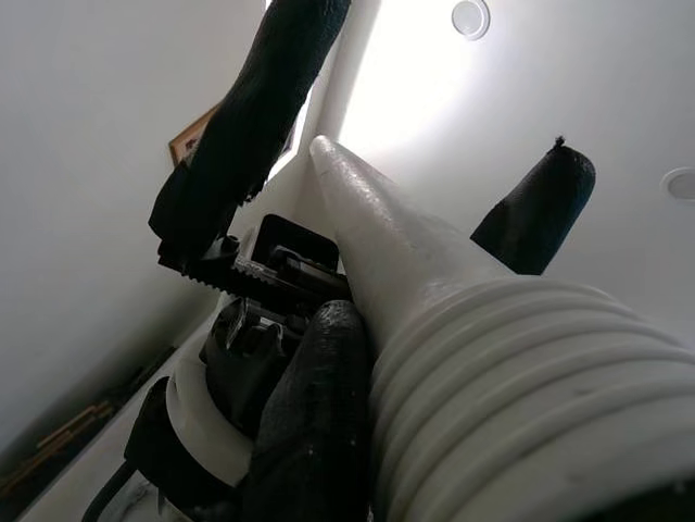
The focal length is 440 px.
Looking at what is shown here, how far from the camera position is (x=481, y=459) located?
7.0cm

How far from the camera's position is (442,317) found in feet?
0.231

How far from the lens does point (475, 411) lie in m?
0.075

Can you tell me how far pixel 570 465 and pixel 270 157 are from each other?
8.6 cm

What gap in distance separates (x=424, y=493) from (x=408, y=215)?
56 millimetres

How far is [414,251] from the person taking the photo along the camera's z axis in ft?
0.290

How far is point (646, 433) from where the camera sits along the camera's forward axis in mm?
63

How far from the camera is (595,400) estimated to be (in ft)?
0.228

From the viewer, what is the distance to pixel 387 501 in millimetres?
74

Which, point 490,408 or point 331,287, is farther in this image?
point 331,287

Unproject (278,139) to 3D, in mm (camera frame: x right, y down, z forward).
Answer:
(-18, -29, 104)

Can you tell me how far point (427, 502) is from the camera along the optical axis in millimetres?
71

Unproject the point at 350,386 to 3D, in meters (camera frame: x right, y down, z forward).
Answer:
(-0.001, 0.020, 0.071)

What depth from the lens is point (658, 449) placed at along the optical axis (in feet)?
0.199

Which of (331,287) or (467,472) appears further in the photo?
(331,287)

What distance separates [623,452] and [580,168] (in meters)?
0.089

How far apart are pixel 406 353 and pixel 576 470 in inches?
1.13

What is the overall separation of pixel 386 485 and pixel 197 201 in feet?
0.196

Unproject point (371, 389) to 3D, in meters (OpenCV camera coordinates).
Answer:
(0.003, 0.020, 0.071)

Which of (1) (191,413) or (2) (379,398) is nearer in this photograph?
(2) (379,398)
